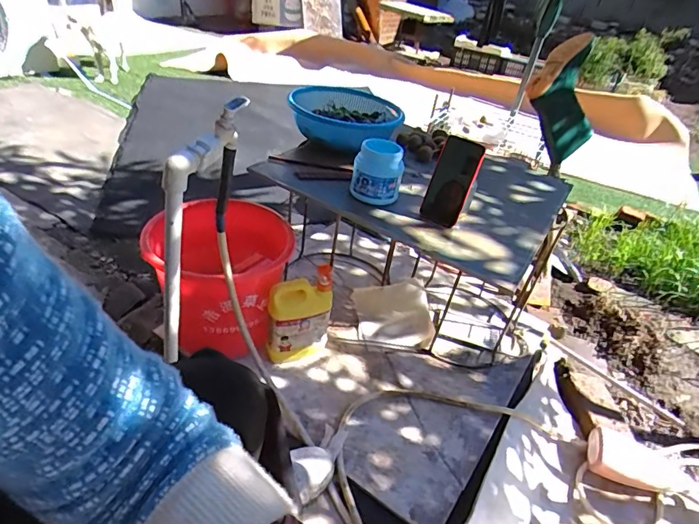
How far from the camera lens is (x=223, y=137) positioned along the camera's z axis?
0.640 meters

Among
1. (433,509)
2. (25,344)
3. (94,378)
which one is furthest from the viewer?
(433,509)

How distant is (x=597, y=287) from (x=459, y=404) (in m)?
0.789

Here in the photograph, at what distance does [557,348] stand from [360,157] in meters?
0.888

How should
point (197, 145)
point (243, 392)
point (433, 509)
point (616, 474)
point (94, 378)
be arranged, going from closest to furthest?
point (94, 378), point (243, 392), point (197, 145), point (433, 509), point (616, 474)

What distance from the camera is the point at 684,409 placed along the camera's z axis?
1.276m

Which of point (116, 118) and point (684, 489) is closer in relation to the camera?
point (684, 489)

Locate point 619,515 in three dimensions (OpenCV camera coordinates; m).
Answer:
(0.597, 0.563, 1.021)

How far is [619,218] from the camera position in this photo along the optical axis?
1846 millimetres

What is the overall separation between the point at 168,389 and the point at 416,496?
28.52 inches

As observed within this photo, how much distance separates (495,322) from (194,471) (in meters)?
1.142

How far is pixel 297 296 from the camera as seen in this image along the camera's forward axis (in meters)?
1.032

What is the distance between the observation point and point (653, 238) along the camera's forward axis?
1.653 meters

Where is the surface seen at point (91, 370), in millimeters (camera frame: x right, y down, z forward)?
(-142, 60, 254)

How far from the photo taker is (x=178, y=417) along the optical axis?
12.01 inches

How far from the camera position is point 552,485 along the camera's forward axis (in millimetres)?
1049

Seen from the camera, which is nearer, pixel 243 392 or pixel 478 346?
pixel 243 392

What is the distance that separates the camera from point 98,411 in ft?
0.842

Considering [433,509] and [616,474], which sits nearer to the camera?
[433,509]

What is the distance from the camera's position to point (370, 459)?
3.053ft

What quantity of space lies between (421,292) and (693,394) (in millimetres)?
836

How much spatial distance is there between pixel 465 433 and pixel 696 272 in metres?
1.071

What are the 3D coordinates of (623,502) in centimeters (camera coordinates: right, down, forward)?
(63.2, 55.4, 106.2)
